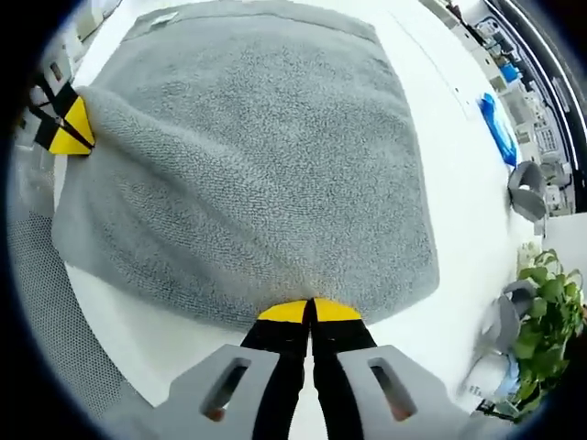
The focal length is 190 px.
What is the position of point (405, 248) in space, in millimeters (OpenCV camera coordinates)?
(75, 26, 128)

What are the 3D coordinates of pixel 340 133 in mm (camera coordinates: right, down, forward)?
(25, -55, 124)

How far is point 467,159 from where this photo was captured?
187 mm

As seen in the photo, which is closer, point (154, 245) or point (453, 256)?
point (154, 245)

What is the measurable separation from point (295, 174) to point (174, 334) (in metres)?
0.14

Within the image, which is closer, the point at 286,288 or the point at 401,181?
the point at 286,288

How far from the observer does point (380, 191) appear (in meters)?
0.13

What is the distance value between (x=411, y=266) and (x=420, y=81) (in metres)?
0.23

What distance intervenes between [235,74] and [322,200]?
11.4cm

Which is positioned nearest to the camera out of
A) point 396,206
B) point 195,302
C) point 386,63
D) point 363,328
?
point 363,328

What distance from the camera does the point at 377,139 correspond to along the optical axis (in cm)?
13.3

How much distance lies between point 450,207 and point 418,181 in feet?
0.21

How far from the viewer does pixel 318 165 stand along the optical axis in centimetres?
11.7

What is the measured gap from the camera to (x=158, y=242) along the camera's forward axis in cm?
9.0

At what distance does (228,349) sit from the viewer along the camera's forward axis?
0.06m

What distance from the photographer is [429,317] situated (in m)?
0.15

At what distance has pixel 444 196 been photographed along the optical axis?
162mm
